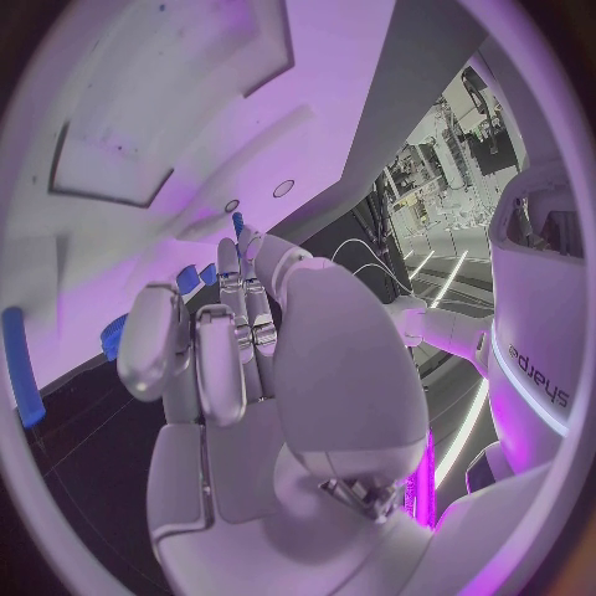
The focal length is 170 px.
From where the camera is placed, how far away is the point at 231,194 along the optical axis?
0.340 ft

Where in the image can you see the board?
(162, 113)

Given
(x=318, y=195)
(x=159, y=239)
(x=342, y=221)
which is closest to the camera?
(x=159, y=239)

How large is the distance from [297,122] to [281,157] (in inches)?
0.99

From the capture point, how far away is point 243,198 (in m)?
0.117

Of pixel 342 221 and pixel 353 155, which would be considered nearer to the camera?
pixel 353 155

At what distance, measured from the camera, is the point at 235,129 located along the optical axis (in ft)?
0.199

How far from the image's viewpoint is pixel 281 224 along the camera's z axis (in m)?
0.257

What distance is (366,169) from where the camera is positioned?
0.249 meters

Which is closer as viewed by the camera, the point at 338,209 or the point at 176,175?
the point at 176,175

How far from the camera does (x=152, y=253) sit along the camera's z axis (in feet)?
0.314

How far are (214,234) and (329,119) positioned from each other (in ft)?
0.393

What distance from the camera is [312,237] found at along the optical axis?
24.07 inches

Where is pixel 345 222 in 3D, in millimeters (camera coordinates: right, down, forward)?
(210, -231, 609)

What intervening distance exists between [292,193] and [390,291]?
607 mm

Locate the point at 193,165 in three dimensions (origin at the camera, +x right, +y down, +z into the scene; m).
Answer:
(-0.048, -0.051, 0.063)

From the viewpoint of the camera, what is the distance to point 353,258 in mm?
627

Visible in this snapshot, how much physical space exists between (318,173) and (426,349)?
418.6 centimetres
